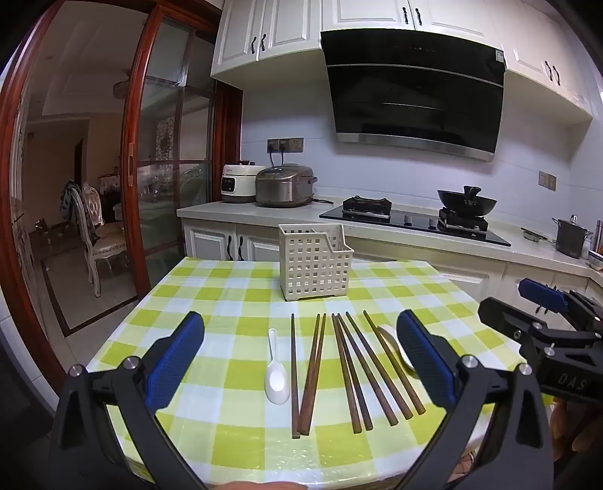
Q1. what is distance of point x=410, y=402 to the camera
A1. About 9.0 inches

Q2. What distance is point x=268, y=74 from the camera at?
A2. About 44.5 inches

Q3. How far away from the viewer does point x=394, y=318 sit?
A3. About 16.6 inches

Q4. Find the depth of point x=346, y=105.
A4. About 40.0 inches

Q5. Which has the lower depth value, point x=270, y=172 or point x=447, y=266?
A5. Point x=447, y=266

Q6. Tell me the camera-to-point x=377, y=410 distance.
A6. About 8.8 inches

